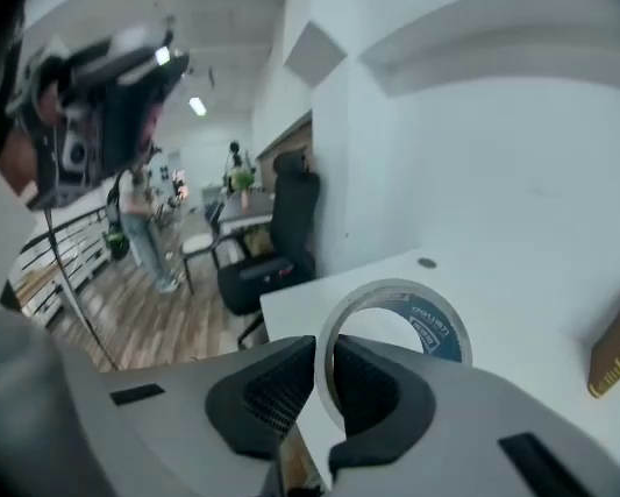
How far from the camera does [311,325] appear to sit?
34.1 centimetres

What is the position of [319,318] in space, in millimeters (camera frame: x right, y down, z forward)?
(18, 147, 355)

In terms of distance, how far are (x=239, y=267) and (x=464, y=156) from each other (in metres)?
1.264

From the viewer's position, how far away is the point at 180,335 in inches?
44.30

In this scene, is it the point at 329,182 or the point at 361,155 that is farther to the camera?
the point at 329,182

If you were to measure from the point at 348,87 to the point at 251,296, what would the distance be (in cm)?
103.5

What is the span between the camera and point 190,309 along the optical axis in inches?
54.28

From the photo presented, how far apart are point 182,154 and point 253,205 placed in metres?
4.407

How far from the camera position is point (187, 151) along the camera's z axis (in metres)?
3.964

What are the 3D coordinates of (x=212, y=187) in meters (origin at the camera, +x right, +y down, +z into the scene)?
(-2.667, -1.620, 4.385)

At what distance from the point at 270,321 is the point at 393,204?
66.1 cm

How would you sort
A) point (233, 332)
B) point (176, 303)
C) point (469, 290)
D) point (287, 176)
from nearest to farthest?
point (469, 290) → point (287, 176) → point (233, 332) → point (176, 303)

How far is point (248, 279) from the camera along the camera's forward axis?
730 mm

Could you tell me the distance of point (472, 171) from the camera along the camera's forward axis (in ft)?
1.171

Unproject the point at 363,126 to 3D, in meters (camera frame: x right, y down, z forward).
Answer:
(0.200, -0.480, 0.585)

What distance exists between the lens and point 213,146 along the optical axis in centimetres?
420.2

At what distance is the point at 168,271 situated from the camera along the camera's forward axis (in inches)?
64.19

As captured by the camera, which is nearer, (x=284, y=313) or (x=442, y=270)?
(x=284, y=313)

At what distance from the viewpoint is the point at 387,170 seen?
67.9 cm

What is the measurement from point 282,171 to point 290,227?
0.351 meters

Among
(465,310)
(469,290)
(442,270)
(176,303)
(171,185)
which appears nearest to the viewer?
(465,310)

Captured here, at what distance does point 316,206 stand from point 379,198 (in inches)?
15.41
